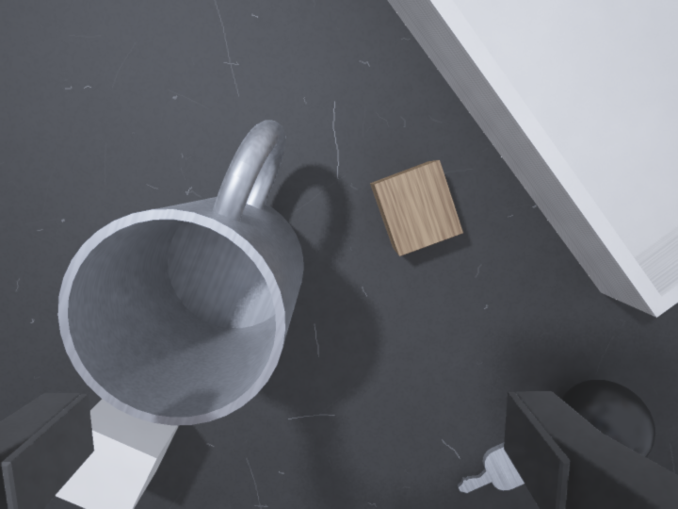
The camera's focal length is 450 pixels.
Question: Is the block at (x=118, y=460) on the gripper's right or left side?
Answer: Left

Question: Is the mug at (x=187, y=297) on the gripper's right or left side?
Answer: Left

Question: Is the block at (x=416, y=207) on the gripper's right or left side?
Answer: Right

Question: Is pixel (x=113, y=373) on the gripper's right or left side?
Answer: Left

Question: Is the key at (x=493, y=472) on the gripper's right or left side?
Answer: Right

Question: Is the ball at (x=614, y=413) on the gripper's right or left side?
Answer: Right

